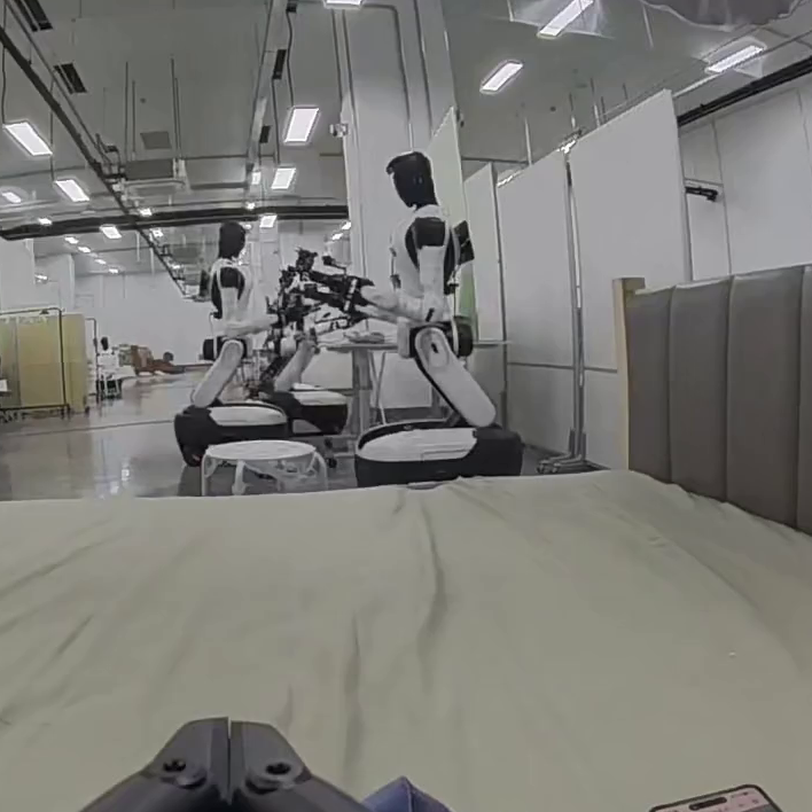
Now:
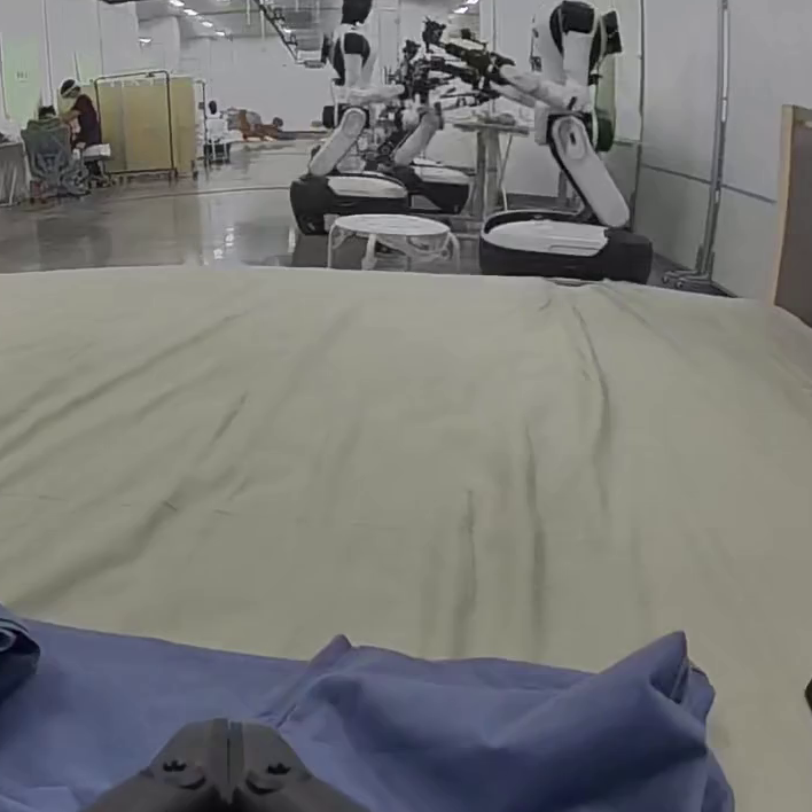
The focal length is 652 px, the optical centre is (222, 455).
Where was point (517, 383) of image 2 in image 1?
[354, 585]
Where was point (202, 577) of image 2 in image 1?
[22, 780]
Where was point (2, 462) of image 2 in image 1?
out of view
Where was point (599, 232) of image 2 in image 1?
[467, 433]
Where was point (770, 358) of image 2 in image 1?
[618, 519]
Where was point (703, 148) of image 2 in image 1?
[563, 336]
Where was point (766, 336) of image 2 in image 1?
[616, 499]
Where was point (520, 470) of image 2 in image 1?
[345, 665]
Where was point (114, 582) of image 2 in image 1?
out of view
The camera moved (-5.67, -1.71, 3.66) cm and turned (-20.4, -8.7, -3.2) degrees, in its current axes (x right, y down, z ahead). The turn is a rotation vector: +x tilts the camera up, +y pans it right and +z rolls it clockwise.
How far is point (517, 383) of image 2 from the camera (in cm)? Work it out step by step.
Match in image 1: (354, 585)
Lens distortion: too large to triangulate
Estimated depth ≈ 60.4 cm
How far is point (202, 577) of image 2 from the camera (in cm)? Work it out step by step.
Match in image 1: (22, 780)
Lens distortion: too large to triangulate
Estimated depth ≈ 37.0 cm
